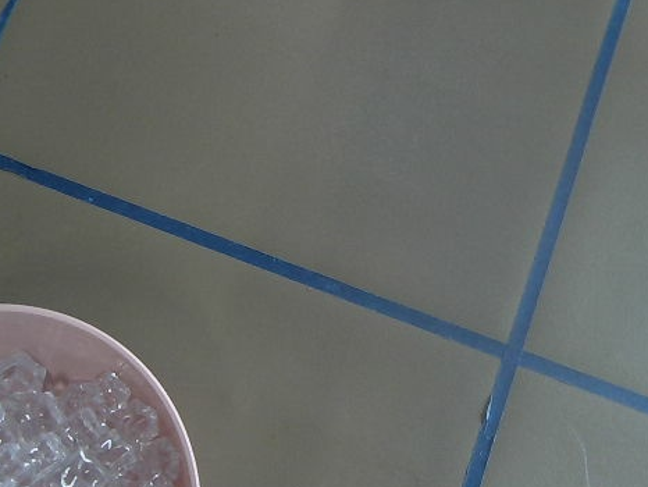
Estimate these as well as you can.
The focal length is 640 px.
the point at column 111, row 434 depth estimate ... 34.3 cm
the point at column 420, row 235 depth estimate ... 42.2 cm
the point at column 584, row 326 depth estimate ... 41.2 cm
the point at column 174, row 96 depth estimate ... 44.1 cm
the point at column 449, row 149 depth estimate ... 43.9 cm
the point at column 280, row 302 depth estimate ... 40.6 cm
